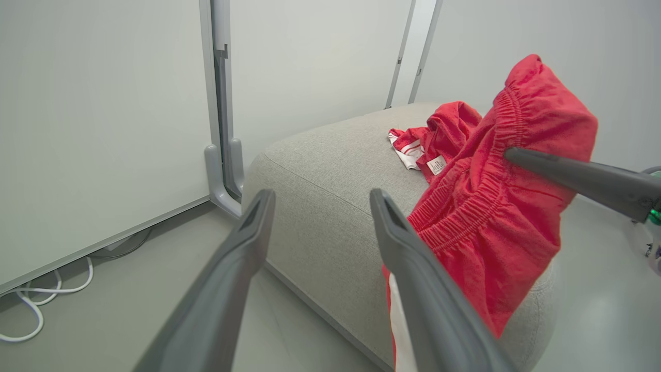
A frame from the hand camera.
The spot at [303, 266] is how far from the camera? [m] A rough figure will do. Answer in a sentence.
The camera's distance to the spot at [303, 266] comes out to 0.45 m.
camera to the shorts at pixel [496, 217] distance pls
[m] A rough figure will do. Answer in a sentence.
Along the camera's viewing axis, the shorts at pixel [496, 217] are 0.16 m out.
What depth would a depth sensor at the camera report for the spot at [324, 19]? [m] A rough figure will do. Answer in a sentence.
Seen from the camera, the spot at [324, 19] lies at a depth of 0.84 m.
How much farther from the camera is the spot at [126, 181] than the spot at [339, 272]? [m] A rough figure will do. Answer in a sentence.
Along the optical axis, the spot at [126, 181] is offset behind the spot at [339, 272] by 0.17 m.
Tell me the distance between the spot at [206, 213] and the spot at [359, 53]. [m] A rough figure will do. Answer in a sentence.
The real-world distance between the spot at [206, 213] and the spot at [359, 53] is approximately 0.88 m.
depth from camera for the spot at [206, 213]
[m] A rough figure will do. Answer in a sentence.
In this image, the depth of the spot at [206, 213] is roughly 0.81 m.
